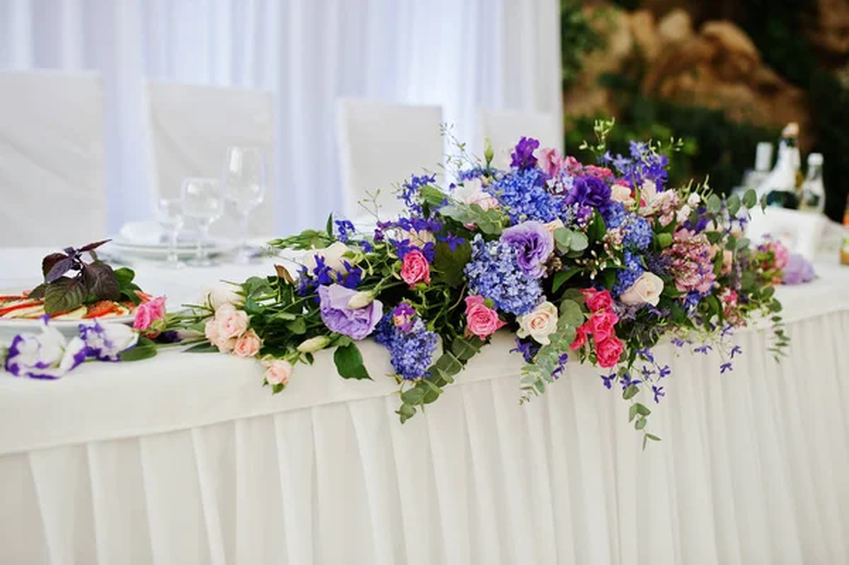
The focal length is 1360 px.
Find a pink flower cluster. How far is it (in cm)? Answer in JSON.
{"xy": [600, 329], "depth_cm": 211.1}
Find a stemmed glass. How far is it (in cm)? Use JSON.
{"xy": [245, 189], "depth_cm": 266.5}
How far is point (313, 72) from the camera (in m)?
5.457
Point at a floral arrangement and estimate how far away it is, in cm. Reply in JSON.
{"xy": [512, 279], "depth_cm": 204.7}
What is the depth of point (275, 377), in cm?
196.3
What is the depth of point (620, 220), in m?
2.157
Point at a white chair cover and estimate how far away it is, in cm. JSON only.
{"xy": [208, 140], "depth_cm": 397.0}
